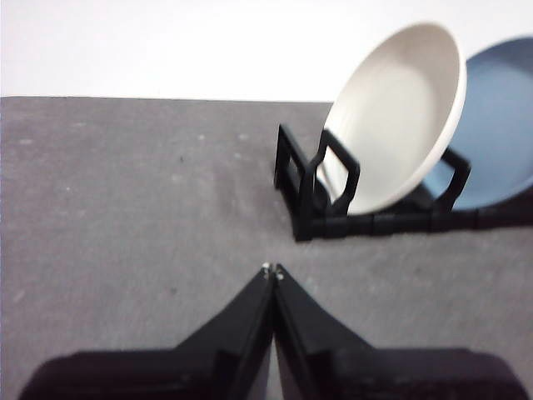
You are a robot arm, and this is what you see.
Tell me whether the jaws would still fall short of the black plate rack @ (317, 217) once pushed 400 mm along their axis. (yes/no)
No

For alignment with the black plate rack @ (317, 217), what lateral step should the arm take, in millimetres?
Right by 45 mm

